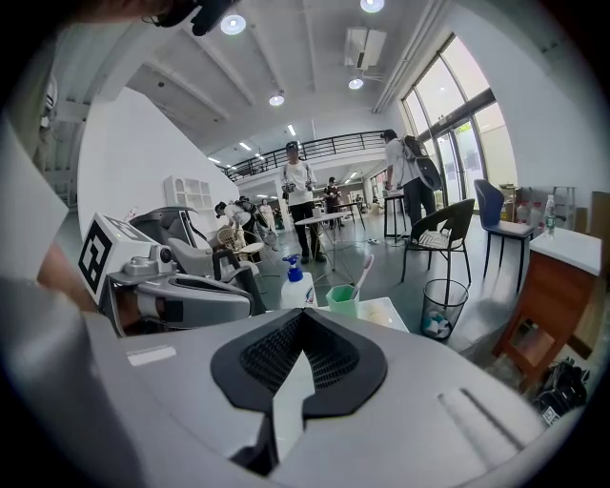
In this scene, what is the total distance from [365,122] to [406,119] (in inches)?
69.04

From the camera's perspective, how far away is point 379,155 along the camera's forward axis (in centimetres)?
497.2

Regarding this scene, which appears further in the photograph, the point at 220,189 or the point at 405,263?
the point at 220,189

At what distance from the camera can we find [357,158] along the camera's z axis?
5.108 m

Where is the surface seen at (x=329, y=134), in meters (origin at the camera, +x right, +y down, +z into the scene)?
(1.026, -4.415, 5.328)

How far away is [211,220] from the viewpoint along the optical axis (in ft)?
8.938

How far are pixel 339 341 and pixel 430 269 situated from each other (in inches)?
64.96

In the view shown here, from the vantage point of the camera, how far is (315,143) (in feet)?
17.608

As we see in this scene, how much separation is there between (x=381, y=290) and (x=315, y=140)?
6165mm

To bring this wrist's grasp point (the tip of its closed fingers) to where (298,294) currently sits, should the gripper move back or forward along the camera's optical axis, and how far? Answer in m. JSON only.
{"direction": "forward", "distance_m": 0.160}

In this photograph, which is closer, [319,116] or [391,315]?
[391,315]

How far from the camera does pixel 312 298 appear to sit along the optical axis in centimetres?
29.2

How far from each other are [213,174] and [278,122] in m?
4.164

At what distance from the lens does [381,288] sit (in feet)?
3.658

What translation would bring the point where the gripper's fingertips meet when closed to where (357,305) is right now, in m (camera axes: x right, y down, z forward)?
(0.124, 0.097, 0.185)

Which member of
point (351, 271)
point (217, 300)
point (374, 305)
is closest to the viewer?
point (217, 300)

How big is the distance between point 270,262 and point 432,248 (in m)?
2.251

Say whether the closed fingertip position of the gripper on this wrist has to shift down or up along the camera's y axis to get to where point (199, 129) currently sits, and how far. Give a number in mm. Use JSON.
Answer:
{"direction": "up", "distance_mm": 4617}

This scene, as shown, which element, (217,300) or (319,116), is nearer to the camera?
(217,300)

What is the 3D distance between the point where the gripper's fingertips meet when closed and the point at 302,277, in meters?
0.187

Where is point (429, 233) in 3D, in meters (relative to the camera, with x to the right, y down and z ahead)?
(1.090, -0.044, 1.031)

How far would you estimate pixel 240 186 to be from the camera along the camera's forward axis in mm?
5719

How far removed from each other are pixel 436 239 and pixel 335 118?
6587mm

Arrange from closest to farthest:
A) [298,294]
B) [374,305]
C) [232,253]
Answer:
1. [298,294]
2. [374,305]
3. [232,253]

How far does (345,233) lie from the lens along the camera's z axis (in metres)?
3.227

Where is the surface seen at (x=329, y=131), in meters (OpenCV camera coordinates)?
(1.025, -4.570, 5.259)

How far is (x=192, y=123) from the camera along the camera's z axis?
3.821m
